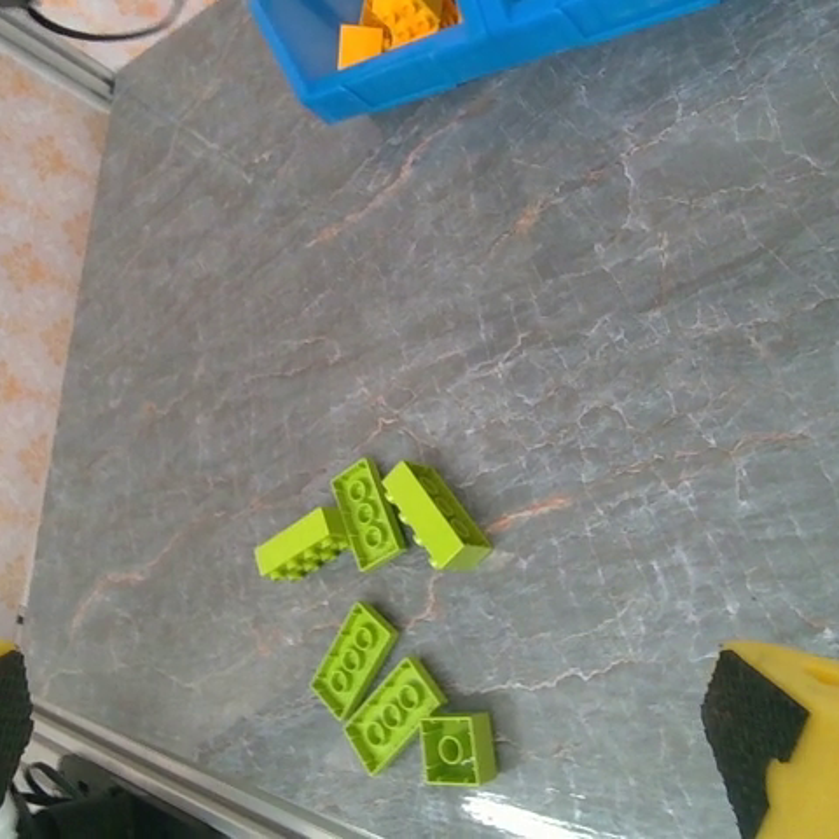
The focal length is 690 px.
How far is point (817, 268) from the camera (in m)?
0.30
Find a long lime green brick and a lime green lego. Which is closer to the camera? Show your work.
Long lime green brick: pixel (451, 537), depth: about 35.7 cm
Lime green lego: pixel (374, 532), depth: about 41.9 cm
Comparison: 35.7 < 41.9
Answer: long lime green brick
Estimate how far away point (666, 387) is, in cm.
33.4
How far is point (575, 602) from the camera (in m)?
0.34
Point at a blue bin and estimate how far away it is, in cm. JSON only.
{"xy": [502, 34], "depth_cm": 38.0}
